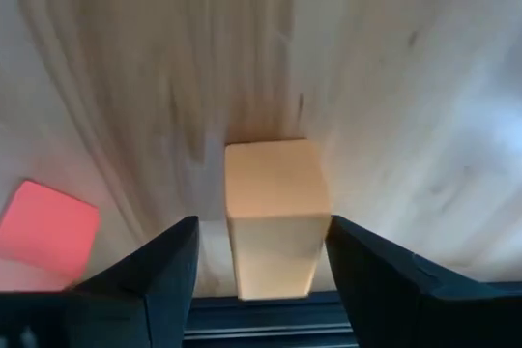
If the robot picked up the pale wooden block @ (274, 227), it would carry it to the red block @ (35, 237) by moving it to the left in the frame.
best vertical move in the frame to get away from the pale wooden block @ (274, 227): down
